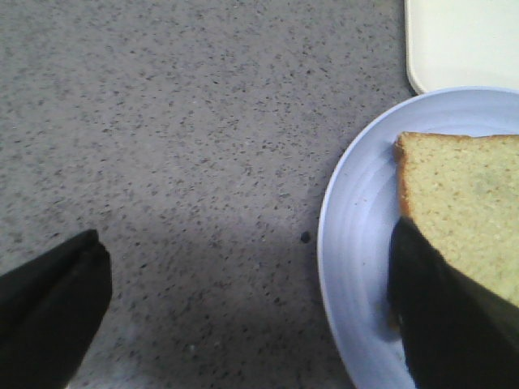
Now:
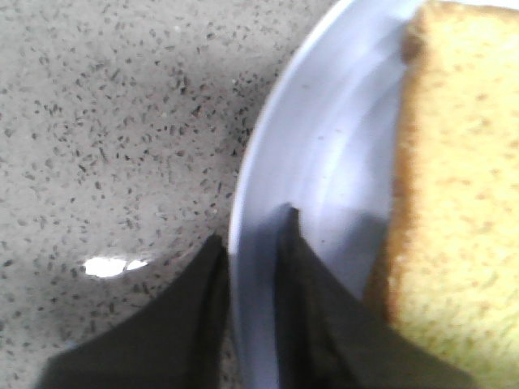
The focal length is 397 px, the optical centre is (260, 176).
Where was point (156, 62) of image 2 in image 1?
[235, 158]
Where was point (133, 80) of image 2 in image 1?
[222, 167]
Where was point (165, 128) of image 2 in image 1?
[239, 191]
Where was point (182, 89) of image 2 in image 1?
[249, 172]
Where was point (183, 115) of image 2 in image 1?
[249, 185]
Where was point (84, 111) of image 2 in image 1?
[196, 182]
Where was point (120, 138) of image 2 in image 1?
[214, 196]
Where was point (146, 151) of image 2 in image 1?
[228, 203]
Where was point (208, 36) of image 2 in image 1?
[263, 146]
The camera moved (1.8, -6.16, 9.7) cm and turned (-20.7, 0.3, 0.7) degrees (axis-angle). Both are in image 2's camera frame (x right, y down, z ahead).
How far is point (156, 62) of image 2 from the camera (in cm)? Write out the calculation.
In image 1: (235, 158)
Lens distortion: small
With the camera's turn undone = (235, 158) rotated by (20.7, -0.3, -0.7) degrees = (229, 5)
Shift in x = 229 − 156 = 73 px
Pixels from centre = 229 − 260 = -31 px
Depth = (focal length × move right − pixels from centre × move ahead) ÷ shift = (397 × 1.8 − (-31) × 9.7) ÷ 73 = (714.6 − (-300.7)) ÷ 73 = 1015.3 ÷ 73 = 13.9 cm
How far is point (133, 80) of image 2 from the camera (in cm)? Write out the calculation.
In image 1: (222, 167)
Lens distortion: small
With the camera's turn undone = (222, 167) rotated by (20.7, -0.3, -0.7) degrees = (216, 16)
Shift in x = 216 − 133 = 83 px
Pixels from centre = 216 − 260 = -44 px
Depth = (focal length × move right − pixels from centre × move ahead) ÷ shift = (397 × 1.8 − (-44) × 9.7) ÷ 83 = (714.6 − (-426.8)) ÷ 83 = 1141.4 ÷ 83 = 13.8 cm
